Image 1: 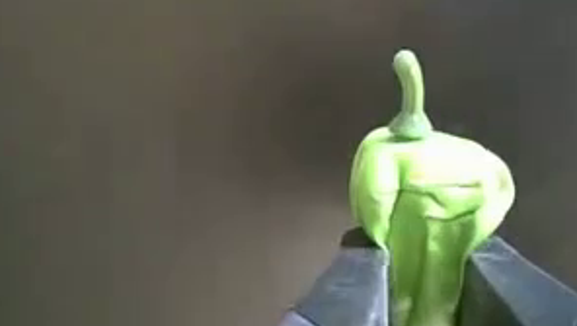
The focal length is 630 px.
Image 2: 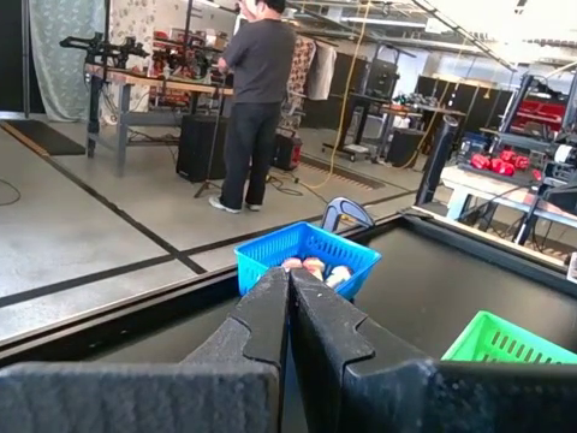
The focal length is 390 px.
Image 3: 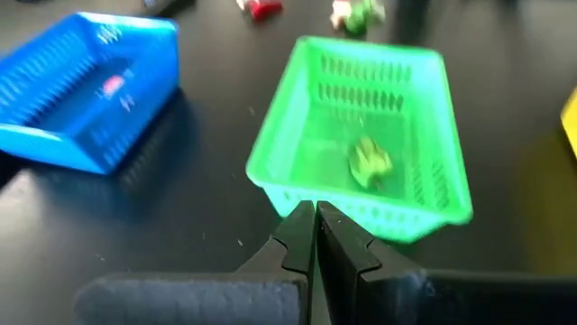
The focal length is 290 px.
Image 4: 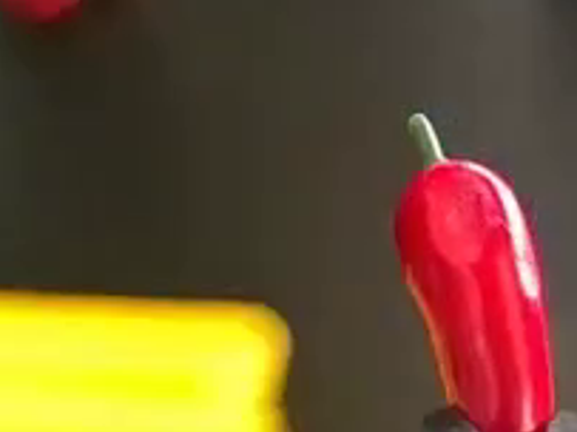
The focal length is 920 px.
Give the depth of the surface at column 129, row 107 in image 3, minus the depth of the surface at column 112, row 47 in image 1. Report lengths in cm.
4.9 centimeters
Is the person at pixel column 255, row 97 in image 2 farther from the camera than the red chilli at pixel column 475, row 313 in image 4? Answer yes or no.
yes
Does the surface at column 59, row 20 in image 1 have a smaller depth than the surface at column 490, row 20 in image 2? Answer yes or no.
yes
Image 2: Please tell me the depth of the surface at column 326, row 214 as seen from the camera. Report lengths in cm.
72.9 centimeters
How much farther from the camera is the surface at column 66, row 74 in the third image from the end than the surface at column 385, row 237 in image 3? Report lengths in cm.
379.2 centimeters
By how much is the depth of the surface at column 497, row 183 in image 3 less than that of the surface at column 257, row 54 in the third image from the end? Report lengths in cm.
200.7 centimeters
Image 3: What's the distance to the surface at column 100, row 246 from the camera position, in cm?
18.5 centimeters
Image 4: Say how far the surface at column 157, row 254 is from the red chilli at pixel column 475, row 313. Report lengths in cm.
17.5 centimeters
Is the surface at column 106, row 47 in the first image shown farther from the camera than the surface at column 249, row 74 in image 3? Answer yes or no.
no
